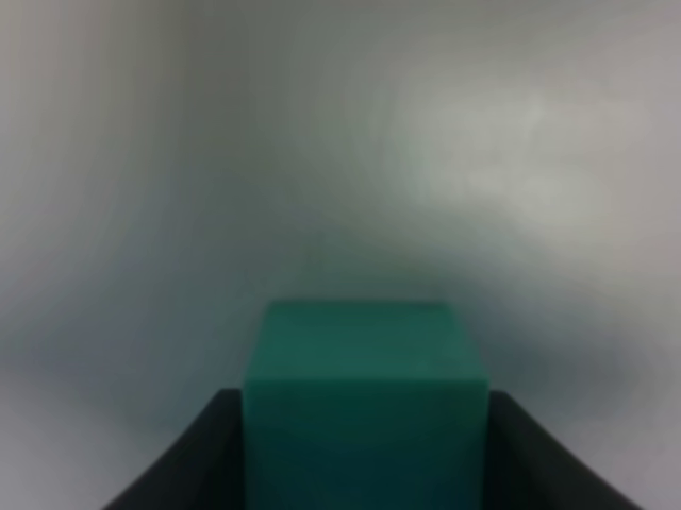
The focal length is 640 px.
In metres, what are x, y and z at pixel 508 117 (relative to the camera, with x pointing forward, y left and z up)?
(0.129, -0.032, 0.028)

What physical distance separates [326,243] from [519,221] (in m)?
0.041

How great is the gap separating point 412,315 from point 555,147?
0.045 meters

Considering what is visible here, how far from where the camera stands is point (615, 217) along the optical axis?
0.134 metres

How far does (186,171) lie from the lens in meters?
0.134

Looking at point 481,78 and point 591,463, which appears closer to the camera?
point 481,78

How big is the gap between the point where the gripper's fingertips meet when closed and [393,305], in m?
0.027

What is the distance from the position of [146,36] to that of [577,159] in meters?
0.089

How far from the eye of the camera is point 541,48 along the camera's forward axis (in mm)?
125

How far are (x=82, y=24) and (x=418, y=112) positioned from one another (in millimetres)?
67

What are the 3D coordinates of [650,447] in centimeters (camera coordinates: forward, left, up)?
(14.4, -6.7, -4.2)

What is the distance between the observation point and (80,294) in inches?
5.54

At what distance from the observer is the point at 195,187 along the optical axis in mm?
135

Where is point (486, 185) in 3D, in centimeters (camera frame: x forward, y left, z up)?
(13.3, -2.9, 1.5)

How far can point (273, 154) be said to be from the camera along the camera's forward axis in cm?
13.2

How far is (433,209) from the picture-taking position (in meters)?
0.134

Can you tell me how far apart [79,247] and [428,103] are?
79 mm

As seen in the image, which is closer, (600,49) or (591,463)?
(600,49)

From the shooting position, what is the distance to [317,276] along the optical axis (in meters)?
0.139

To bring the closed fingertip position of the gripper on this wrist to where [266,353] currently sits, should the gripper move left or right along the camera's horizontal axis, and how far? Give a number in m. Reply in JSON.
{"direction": "left", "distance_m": 0.018}

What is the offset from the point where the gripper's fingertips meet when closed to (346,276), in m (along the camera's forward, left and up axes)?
(0.015, 0.003, 0.026)

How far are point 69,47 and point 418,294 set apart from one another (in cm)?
8.6

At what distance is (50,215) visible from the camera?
5.35 inches

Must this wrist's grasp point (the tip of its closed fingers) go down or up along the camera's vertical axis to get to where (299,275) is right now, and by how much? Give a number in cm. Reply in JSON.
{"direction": "up", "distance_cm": 2.7}
